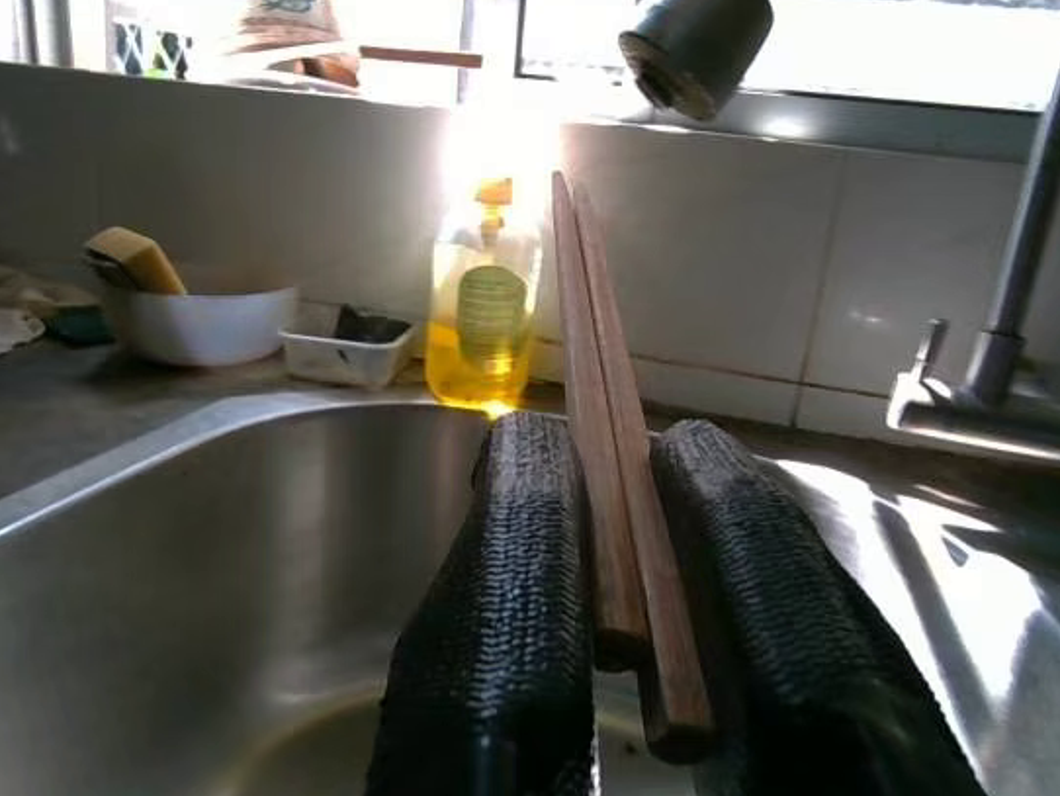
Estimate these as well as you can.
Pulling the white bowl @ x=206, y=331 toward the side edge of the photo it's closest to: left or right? left
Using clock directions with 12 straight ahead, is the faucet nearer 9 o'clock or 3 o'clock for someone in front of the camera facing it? 9 o'clock
